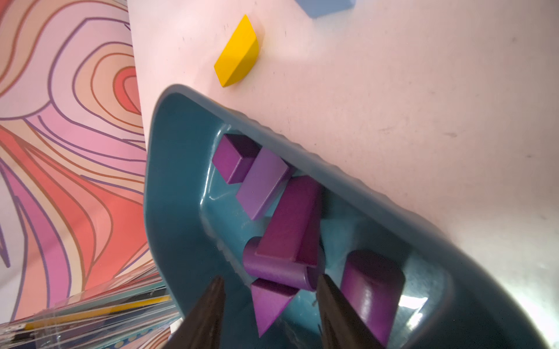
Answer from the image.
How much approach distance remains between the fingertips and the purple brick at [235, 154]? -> 92 millimeters
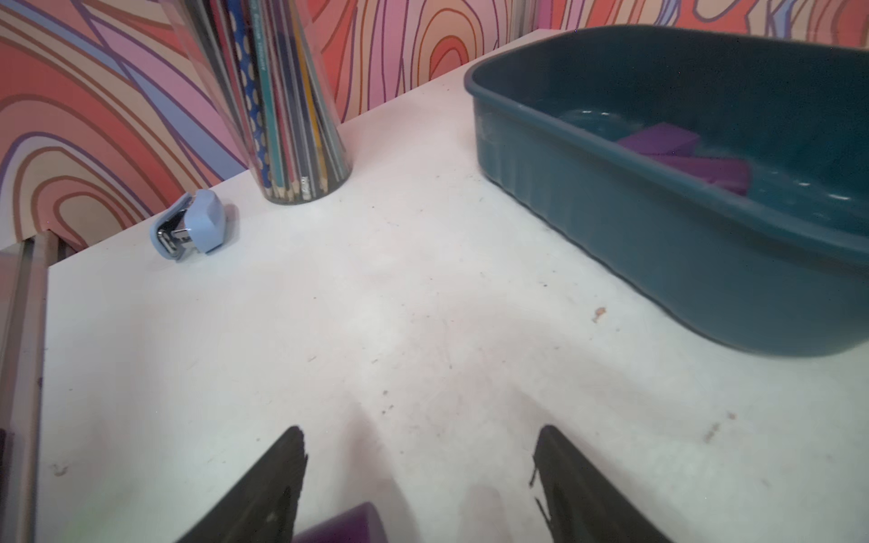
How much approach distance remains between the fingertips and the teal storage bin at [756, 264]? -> 31 millimeters
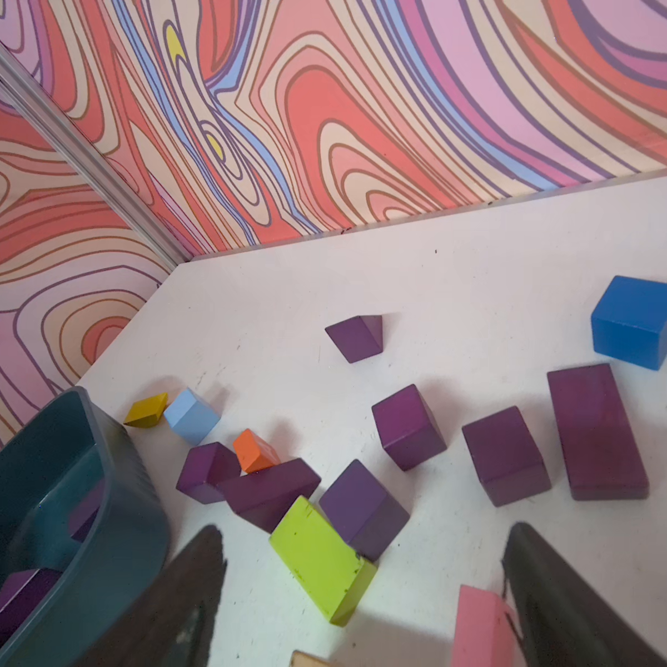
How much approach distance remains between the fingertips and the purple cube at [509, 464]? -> 65 millimeters
